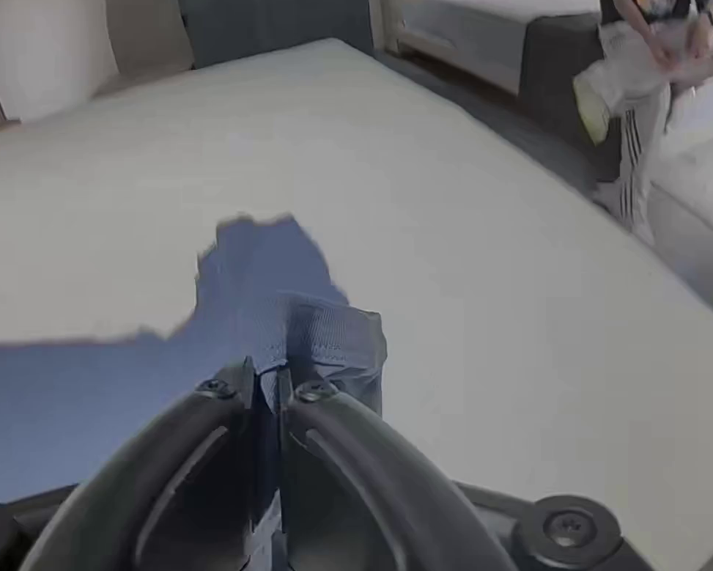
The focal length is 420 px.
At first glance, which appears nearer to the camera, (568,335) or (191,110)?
(568,335)

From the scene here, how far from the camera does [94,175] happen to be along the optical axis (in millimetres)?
658

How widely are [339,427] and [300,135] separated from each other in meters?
0.69

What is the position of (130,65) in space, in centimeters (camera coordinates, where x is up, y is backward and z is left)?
(98.1, -151.5, 102.9)

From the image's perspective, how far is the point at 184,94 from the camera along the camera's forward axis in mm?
949

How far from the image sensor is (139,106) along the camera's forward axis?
3.033 feet

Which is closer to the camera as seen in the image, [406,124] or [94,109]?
[406,124]

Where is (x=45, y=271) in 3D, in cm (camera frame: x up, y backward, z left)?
(-0.3, -46.9, 42.3)

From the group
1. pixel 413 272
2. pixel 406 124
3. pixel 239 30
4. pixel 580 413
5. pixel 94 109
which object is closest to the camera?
pixel 580 413

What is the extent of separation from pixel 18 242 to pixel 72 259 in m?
0.15

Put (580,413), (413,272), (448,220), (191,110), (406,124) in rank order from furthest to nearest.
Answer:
(191,110) > (406,124) > (448,220) > (413,272) > (580,413)

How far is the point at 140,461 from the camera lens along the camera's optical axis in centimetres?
6.7

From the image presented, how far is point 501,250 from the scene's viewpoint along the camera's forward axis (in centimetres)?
46.6

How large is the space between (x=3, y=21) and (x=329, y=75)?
2.53 metres

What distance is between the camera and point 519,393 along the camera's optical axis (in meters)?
0.34

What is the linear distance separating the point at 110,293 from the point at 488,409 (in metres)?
0.42

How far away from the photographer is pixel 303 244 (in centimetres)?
49.1

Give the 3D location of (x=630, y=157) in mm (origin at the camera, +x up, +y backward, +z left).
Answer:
(330, -1099, -872)

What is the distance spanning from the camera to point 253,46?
2.45 m

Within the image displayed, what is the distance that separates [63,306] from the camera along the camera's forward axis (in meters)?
0.42

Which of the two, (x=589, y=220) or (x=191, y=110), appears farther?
(x=191, y=110)

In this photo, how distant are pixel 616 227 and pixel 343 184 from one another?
0.38 meters

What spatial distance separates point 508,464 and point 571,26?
165.8 centimetres
